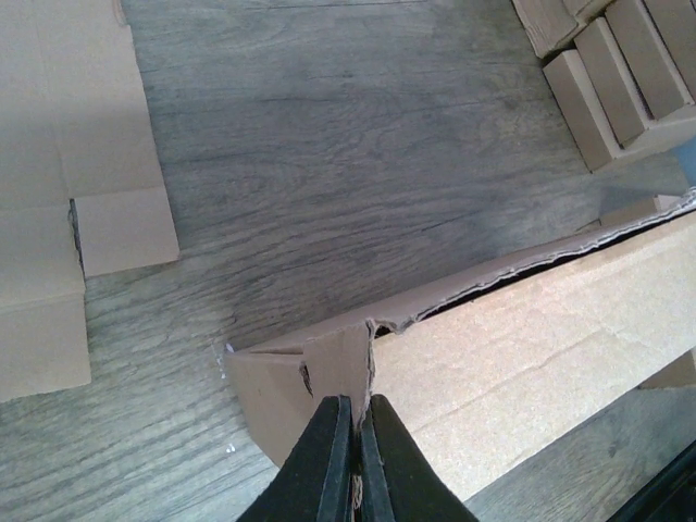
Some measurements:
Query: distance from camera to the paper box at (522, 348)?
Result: 6.0in
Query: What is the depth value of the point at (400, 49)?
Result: 16.5in
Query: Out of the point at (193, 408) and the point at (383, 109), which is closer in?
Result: the point at (193, 408)
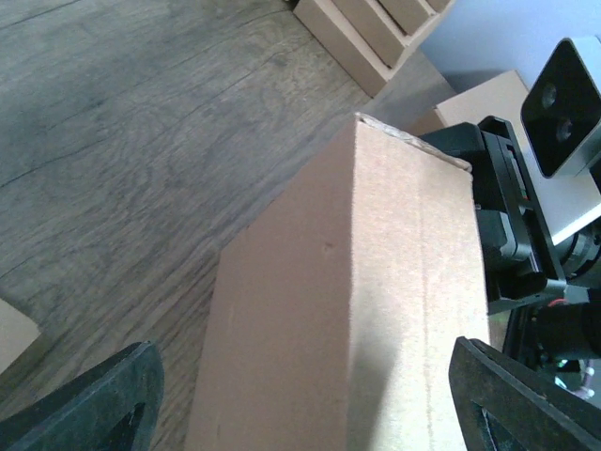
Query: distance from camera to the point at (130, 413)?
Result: 3.1in
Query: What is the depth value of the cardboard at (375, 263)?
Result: 4.6in
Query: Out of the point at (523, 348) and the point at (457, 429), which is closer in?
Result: the point at (457, 429)
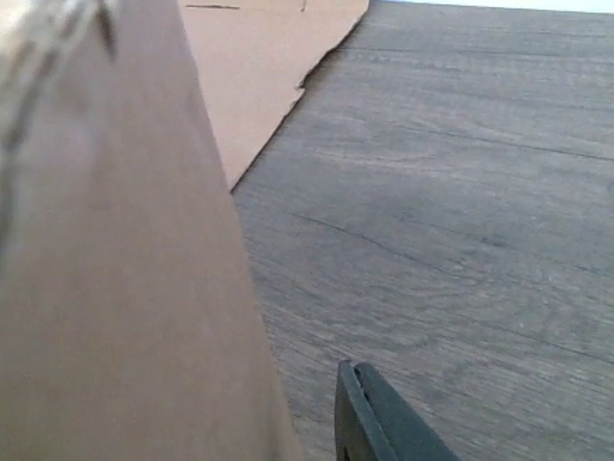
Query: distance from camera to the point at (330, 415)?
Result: 7.9in
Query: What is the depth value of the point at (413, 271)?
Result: 9.6in
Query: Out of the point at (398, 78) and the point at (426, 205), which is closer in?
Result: the point at (426, 205)
